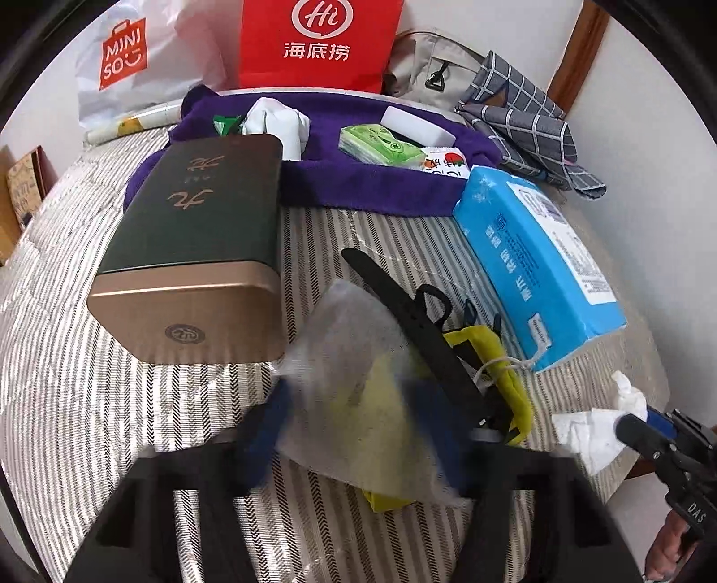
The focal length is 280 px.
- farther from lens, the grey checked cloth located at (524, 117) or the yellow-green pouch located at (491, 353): grey checked cloth
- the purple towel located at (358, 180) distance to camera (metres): 0.18
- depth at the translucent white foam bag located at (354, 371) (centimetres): 12
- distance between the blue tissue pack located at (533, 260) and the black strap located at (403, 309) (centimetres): 9
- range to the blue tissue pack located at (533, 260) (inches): 6
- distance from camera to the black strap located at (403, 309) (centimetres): 14
